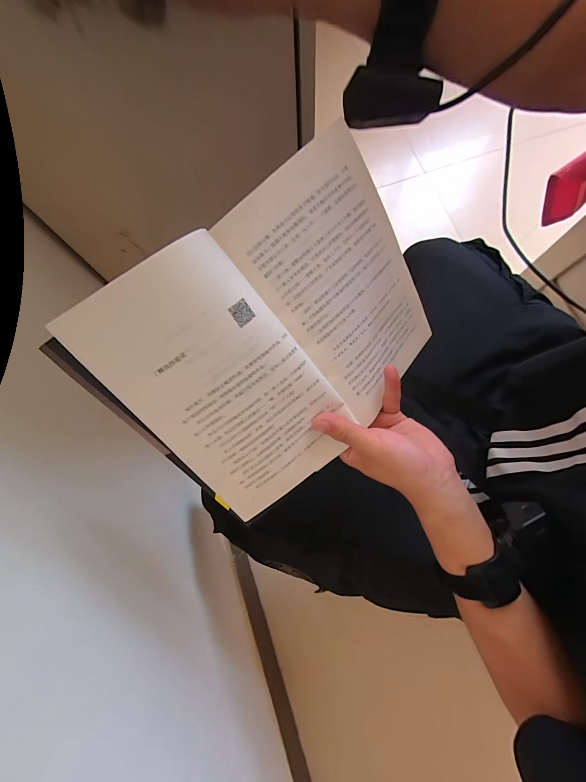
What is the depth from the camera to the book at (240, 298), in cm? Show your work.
Opposite edges: (61, 368), (364, 159)
Actual size across the view ≈ 29.5 cm
Size in pixels = sqrt((364 - 61)^2 + (368 - 159)^2) = 368 px
Focal length ≈ 320 px
Depth = focal length * actual size / size in pixels = 320 * 29.5 / 368 = 25.7 cm
